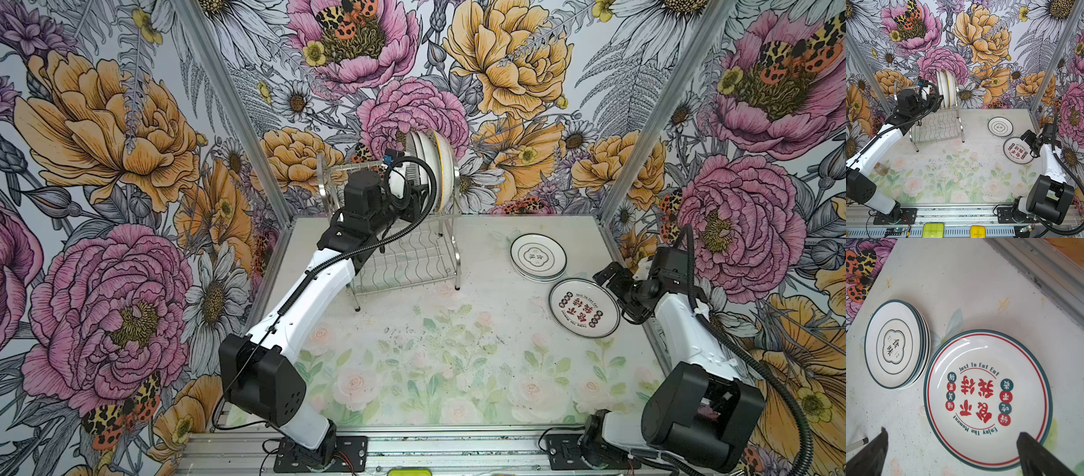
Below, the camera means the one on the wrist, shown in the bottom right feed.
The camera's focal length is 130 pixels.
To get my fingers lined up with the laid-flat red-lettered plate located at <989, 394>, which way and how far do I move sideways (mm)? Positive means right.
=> 61
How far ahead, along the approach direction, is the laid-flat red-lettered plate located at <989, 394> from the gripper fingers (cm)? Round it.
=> 11
